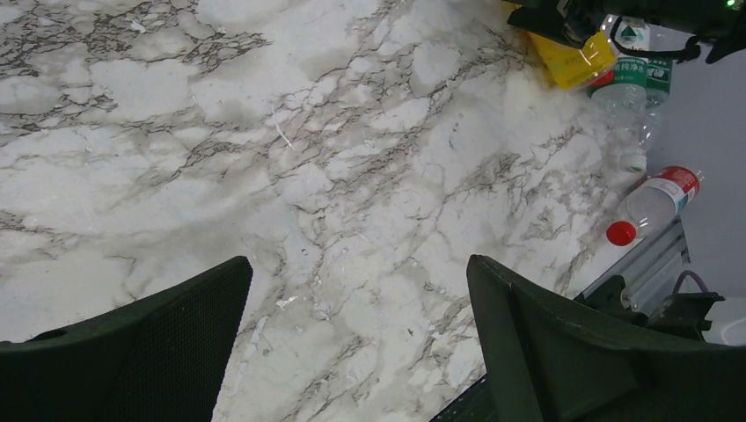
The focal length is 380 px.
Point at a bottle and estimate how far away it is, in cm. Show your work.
Location: (656, 201)
Endpoints: (638, 187), (669, 222)
Size in pixels = sqrt((669 - 638)^2 + (222 - 187)^2) = 47 px
Actual size ≈ 6.3 cm
Distance from the camera = focal length * actual size / size in pixels = 380 * 6.3 / 47 = 50.9 cm
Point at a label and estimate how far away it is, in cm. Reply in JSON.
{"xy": [675, 180], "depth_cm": 55.8}
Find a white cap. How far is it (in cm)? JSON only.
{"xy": [632, 162], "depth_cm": 59.6}
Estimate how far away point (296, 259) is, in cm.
31.1
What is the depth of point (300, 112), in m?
0.318
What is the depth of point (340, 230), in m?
0.333
